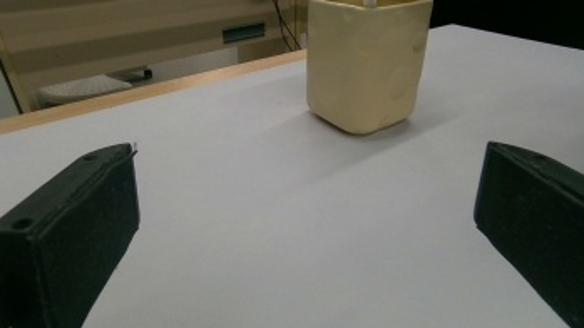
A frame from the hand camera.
Question: What does the cream ceramic cup measure across?
Answer: approx. 9.7 cm

Question: Guess how far the cream ceramic cup is from the lens.
Answer: approx. 27.3 cm

